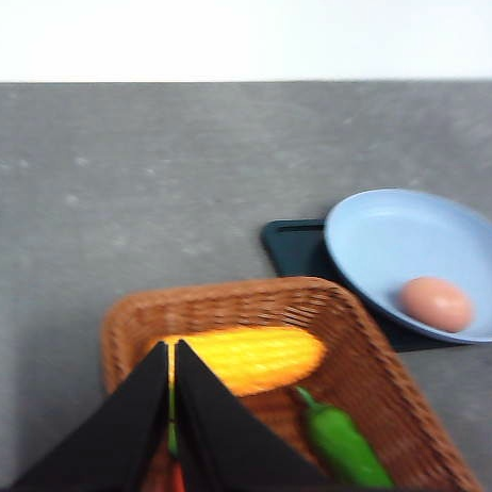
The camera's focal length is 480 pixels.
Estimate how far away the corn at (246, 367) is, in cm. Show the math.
Real size ≈ 4.6 cm
Edge pixels: (242, 327), (249, 394)
Size in the image = sqrt((249 - 242)^2 + (394 - 327)^2) = 67 px
Distance from the camera = focal length * real size / size in the image = 480 * 4.6 / 67 = 33.0 cm
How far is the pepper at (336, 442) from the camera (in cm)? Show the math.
Real size ≈ 2.9 cm
Edge pixels: (319, 454), (356, 428)
Size in the image = sqrt((356 - 319)^2 + (454 - 428)^2) = 45 px
Distance from the camera = focal length * real size / size in the image = 480 * 2.9 / 45 = 30.9 cm
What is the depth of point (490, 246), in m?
0.522
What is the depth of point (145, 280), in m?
0.454
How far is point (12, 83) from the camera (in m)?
0.707
